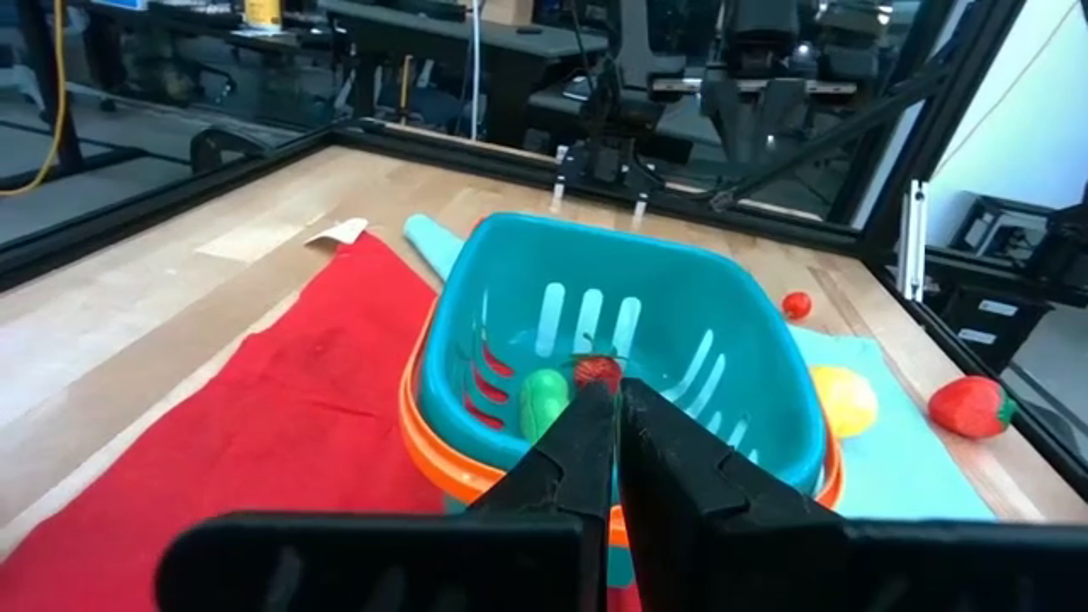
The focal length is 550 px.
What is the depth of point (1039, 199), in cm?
284.7
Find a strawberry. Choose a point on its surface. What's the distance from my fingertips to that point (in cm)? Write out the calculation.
Where the fingertips would meet: pixel (600, 408), depth ~ 11.0 cm
Strawberry: pixel (973, 408), depth ~ 38.0 cm
Ahead = object depth - fingertip depth = 38.0 - 11.0 = 27.0 cm
Right of the fingertips ~ 28.6 cm
Down from the fingertips ~ 4.8 cm
Total distance = sqrt(ahead**2 + right**2 + down**2) = sqrt(27.0**2 + 28.6**2 + 4.8**2) = 39.6 cm
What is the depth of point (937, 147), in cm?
63.9
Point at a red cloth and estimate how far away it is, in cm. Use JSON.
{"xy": [281, 439], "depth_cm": 27.1}
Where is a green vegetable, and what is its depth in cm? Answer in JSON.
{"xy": [546, 391], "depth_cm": 29.8}
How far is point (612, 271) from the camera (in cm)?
37.0
